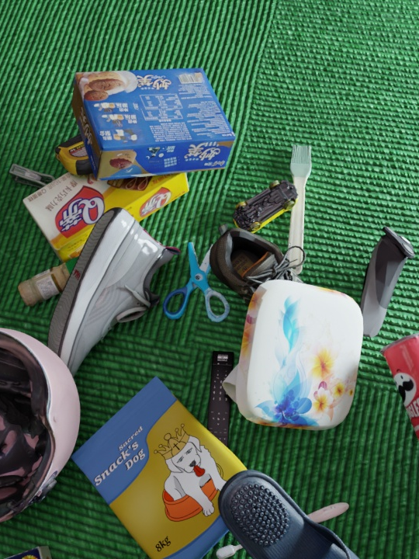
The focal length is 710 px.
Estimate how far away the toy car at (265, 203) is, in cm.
107.3
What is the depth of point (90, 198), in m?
1.060
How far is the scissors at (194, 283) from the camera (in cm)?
105.0
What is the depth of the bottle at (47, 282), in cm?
105.8
